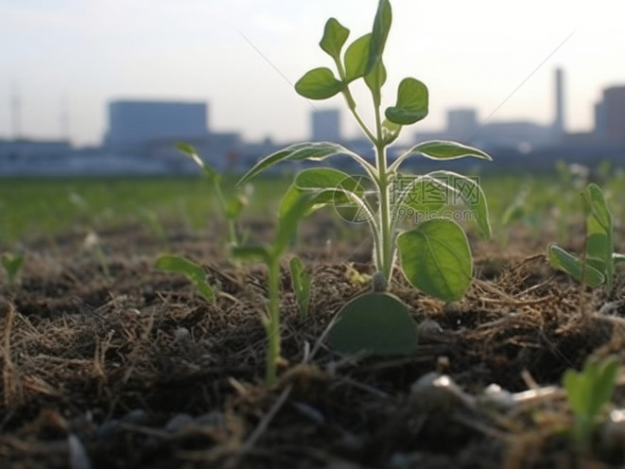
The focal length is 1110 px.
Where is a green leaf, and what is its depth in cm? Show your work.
Position in the image: (296, 156)
Opposite edges: (237, 182), (343, 146)
Apparent span = sqrt((343 - 237)**2 + (182 - 146)**2) = 112 px
Actual span ~ 5.2 cm
Depth = focal length * actual span / apparent span = 1110 * 5.2 / 112 = 51.5 cm
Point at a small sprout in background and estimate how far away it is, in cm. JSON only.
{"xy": [600, 249], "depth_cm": 57.8}
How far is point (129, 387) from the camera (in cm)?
49.0
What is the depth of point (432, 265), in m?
0.519
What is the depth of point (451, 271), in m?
0.518
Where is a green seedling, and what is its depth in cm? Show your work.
Position in the image: (383, 178)
Opposite edges: (332, 19), (408, 328)
Apparent span = sqrt((408 - 332)**2 + (328 - 19)**2) = 318 px
Actual span ~ 15.3 cm
Depth = focal length * actual span / apparent span = 1110 * 15.3 / 318 = 53.4 cm
